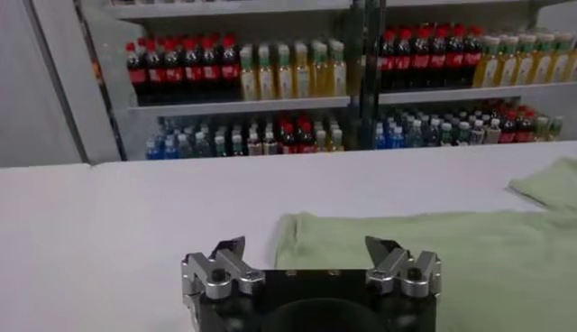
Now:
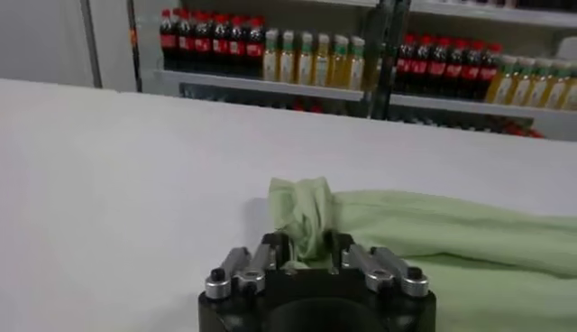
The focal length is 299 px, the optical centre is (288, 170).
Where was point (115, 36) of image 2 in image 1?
[81, 73]
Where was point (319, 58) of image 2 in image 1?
[299, 69]
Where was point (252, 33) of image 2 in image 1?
[226, 54]
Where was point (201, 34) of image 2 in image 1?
[172, 64]
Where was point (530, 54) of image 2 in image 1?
[511, 30]
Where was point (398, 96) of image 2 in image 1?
[385, 95]
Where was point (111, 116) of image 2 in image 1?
[87, 206]
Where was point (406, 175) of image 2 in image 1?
[434, 233]
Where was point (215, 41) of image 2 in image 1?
[187, 68]
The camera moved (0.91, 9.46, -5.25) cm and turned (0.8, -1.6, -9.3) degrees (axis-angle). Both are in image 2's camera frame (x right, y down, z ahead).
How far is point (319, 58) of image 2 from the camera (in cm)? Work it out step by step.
Match in image 1: (299, 69)
Lens distortion: small
With the camera's turn undone = (299, 69) rotated by (-0.8, 1.6, 9.3) degrees = (323, 77)
Disparity in y = 77 - 58 = 19 px
Pixels from centre = 77 - 170 = -93 px
Depth = (focal length * move down - pixels from centre * move ahead) / disparity = (299 * 9.46 - (-93) * (-5.25)) / 19 = (2828.54 - 488.25) / 19 = 2340.29 / 19 = 123.2 cm
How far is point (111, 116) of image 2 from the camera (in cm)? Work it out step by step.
Match in image 1: (87, 206)
Lens distortion: small
With the camera's turn undone = (87, 206) rotated by (-0.8, 1.6, 9.3) degrees = (95, 178)
Disparity in y = 178 - 116 = 62 px
Pixels from centre = 178 - 170 = 8 px
Depth = (focal length * move down - pixels from centre * move ahead) / disparity = (299 * 9.46 - 8 * (-5.25)) / 62 = (2828.54 - (-42)) / 62 = 2870.54 / 62 = 46.3 cm
